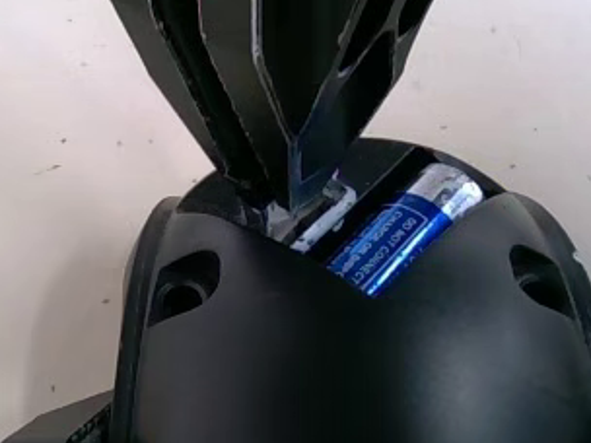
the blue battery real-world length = 21 millimetres
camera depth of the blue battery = 99 millimetres
